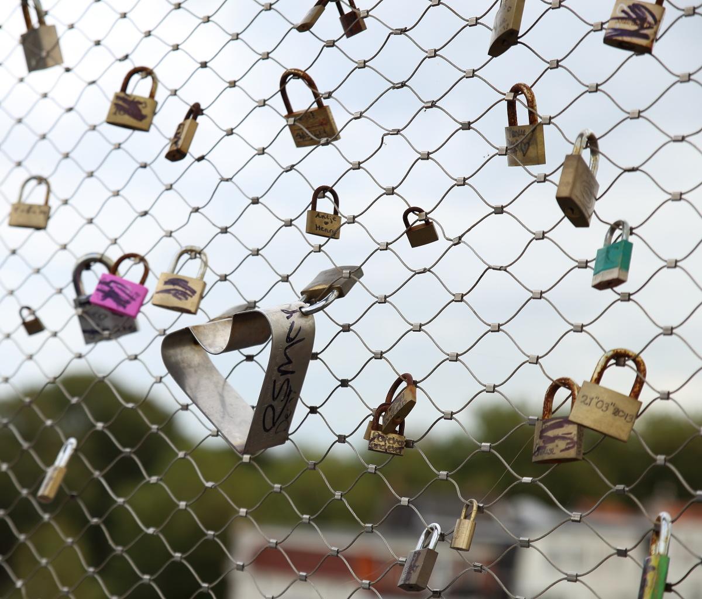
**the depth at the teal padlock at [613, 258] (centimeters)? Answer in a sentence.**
The distance between the lens and the teal padlock at [613, 258] is 88.7 cm.

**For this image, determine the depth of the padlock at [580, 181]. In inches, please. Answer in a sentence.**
The padlock at [580, 181] lies at roughly 34.9 in from the camera.

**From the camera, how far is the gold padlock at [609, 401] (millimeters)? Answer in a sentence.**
Seen from the camera, the gold padlock at [609, 401] lies at a depth of 875 mm.

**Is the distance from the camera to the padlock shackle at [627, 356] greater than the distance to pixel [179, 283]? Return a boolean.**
false

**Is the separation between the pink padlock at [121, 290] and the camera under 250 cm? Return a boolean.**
true

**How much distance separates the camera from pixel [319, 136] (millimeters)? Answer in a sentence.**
The range from the camera to pixel [319, 136] is 1105 mm.

